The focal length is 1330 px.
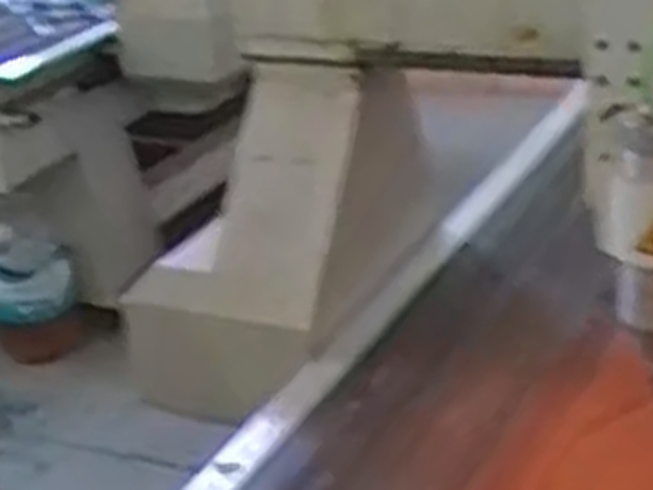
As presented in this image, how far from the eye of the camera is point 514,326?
62.12 inches

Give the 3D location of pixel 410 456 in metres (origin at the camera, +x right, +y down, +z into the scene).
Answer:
(0.086, 0.216, 1.355)

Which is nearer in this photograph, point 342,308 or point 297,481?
point 297,481

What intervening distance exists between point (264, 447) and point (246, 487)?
0.233ft

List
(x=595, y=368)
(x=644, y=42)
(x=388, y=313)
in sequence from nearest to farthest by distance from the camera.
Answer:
(x=644, y=42) < (x=595, y=368) < (x=388, y=313)

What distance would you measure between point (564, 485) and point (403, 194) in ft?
1.900

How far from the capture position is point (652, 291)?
1263 millimetres

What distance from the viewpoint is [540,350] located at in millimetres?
1526

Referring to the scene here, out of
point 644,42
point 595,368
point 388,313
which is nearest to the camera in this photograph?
point 644,42

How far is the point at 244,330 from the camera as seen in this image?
1.660 meters

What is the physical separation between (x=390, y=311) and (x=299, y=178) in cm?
20.5

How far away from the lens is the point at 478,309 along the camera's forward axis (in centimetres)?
162.1

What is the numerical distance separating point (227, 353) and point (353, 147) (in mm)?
305

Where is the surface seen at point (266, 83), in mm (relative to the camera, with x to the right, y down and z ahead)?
(-72, -194, 1587)

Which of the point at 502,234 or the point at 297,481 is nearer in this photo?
the point at 297,481

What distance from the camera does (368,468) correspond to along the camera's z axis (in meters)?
1.339

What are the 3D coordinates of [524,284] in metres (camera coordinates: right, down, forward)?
(0.248, 0.049, 1.654)

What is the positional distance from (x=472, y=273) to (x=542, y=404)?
31.6 centimetres

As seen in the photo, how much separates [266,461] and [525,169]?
2.576 feet

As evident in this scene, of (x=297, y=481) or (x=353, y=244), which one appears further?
(x=353, y=244)

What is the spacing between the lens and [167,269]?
166.9cm

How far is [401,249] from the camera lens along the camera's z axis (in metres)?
1.773

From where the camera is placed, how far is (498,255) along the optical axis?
1725mm
